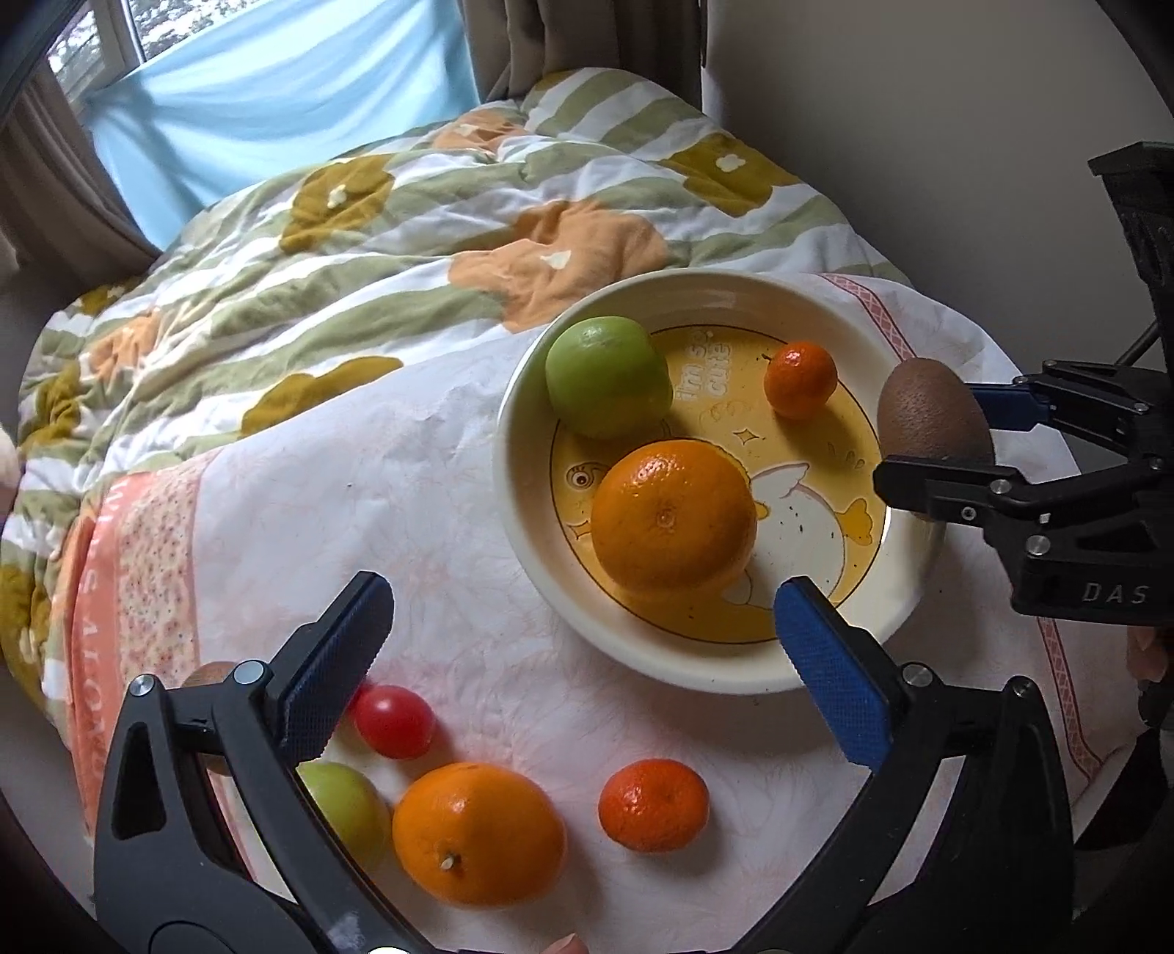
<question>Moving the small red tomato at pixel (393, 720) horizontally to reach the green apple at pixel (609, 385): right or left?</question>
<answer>right</answer>
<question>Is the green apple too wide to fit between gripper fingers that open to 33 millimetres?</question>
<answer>Yes.</answer>
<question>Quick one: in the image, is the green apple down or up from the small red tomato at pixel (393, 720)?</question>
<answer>up</answer>
